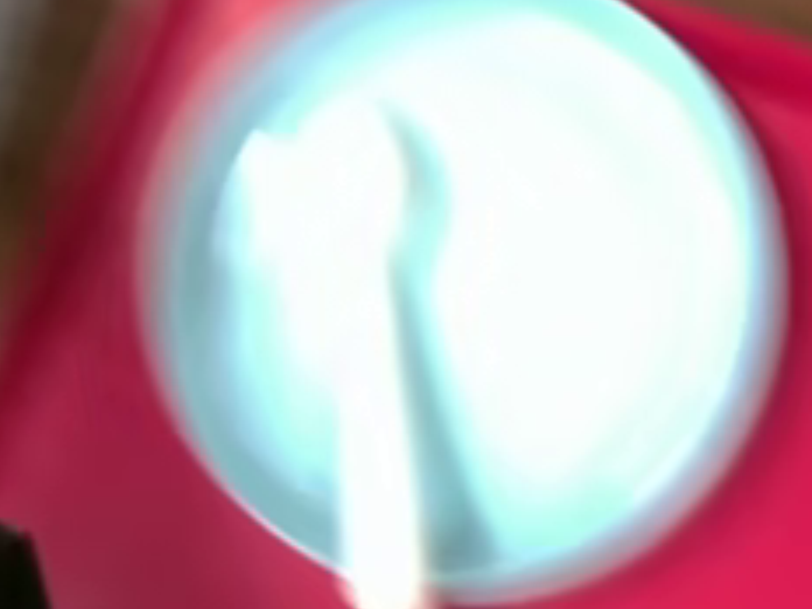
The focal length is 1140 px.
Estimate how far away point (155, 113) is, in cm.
38.6
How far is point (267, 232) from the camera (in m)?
0.365
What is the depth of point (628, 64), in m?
0.345
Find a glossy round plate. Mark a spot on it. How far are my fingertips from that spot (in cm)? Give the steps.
Where the fingertips would meet: at (508, 581), depth ≈ 9.5 cm
Glossy round plate: at (586, 285), depth ≈ 33.9 cm
Forward = object depth - fingertip depth = 33.9 - 9.5 = 24.4 cm
Right of the fingertips ≈ 2.3 cm
Down from the fingertips ≈ 0.1 cm
Distance = √(forward² + right² + down²) = √(24.4² + 2.3² + 0.1²) = 24.5 cm
